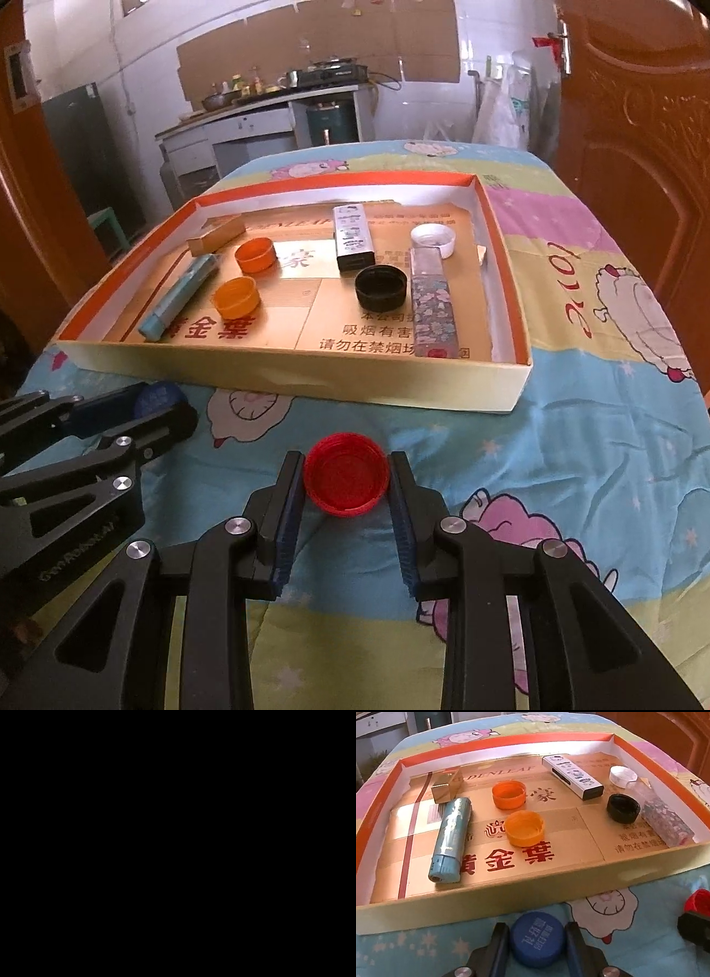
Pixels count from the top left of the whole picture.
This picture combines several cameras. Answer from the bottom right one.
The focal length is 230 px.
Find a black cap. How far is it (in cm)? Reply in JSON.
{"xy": [624, 808], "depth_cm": 18.7}
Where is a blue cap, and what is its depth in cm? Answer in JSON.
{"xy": [537, 939], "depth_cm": 11.1}
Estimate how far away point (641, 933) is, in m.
0.125
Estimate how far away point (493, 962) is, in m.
0.086
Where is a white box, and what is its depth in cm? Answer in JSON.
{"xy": [572, 777], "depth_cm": 20.7}
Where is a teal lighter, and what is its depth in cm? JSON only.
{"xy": [450, 838], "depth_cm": 15.7}
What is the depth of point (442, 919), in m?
0.122
